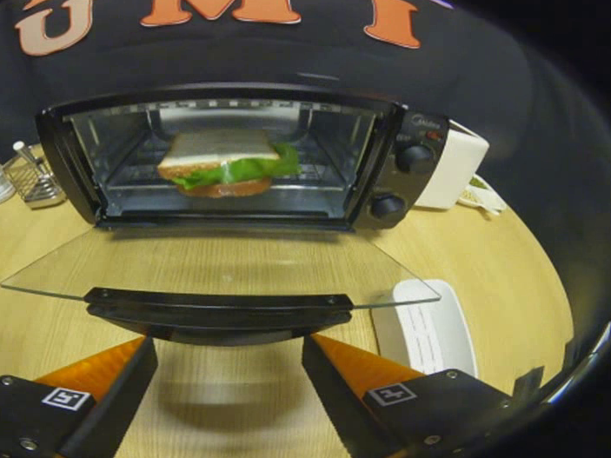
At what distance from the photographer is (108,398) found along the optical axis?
65mm

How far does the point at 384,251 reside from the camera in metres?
0.35

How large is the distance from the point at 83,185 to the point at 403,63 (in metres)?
0.78

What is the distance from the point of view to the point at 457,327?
20.6cm

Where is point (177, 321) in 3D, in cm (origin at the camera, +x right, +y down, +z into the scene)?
(-5.6, 4.9, 11.2)

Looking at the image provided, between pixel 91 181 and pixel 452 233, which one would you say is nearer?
pixel 91 181

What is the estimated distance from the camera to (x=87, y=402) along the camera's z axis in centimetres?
5.4

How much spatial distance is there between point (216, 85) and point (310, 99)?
2.82 inches

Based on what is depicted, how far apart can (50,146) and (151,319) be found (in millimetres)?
221

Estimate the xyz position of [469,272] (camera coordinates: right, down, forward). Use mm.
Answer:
(236, 62, 345)

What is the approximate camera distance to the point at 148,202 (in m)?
0.29

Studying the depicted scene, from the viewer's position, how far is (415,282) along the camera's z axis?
249mm

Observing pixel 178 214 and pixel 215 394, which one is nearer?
pixel 215 394

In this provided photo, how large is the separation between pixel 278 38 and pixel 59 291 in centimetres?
72.3

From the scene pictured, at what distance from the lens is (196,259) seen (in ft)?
0.95

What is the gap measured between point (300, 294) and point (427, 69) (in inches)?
30.11

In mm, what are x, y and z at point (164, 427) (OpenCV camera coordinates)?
(-97, 181, 151)

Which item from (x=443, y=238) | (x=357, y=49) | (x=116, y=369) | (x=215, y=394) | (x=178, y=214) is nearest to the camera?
(x=116, y=369)

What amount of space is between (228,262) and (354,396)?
233 millimetres

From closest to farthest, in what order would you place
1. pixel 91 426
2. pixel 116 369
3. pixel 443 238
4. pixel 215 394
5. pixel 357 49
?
pixel 91 426, pixel 116 369, pixel 215 394, pixel 443 238, pixel 357 49

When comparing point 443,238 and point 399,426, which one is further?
point 443,238

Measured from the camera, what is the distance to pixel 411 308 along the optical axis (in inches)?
9.16

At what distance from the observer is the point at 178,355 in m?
0.20
